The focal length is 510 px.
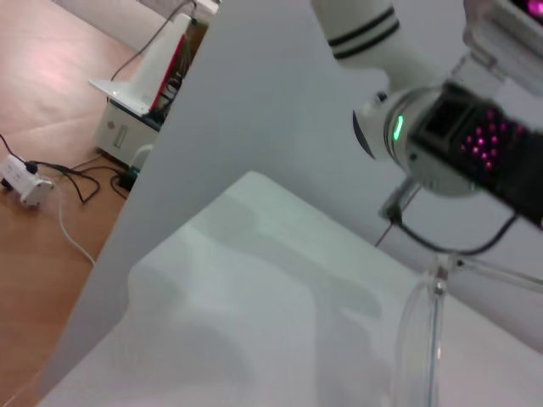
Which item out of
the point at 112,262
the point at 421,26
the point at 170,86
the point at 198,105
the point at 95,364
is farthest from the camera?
the point at 170,86

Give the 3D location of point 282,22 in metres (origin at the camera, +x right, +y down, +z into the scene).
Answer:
(0.007, -0.260, 0.733)

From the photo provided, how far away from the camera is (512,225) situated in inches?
29.05

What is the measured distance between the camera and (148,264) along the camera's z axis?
439 mm

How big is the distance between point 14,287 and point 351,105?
3.623ft

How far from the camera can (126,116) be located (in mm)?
2121

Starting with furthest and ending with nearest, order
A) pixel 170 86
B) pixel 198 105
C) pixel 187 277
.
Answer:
pixel 170 86
pixel 198 105
pixel 187 277

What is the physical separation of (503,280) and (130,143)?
1729 mm

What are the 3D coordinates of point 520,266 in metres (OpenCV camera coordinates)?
(0.354, 0.089, 0.755)

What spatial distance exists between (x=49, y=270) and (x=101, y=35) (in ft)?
8.343

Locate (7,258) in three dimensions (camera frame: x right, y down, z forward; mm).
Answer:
(-763, 149, 1468)

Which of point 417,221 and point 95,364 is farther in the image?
point 417,221

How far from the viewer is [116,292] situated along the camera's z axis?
0.969 meters

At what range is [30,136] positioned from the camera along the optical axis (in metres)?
2.044

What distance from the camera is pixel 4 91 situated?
2229mm

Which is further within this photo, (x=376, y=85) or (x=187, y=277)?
(x=376, y=85)

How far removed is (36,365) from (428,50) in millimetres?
1124

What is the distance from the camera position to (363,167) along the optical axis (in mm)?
770

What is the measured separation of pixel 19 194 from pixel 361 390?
1.575 m

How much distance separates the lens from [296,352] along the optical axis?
0.452 m

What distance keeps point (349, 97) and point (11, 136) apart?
5.471 feet

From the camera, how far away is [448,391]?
0.540 meters

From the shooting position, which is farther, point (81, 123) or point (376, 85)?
point (81, 123)
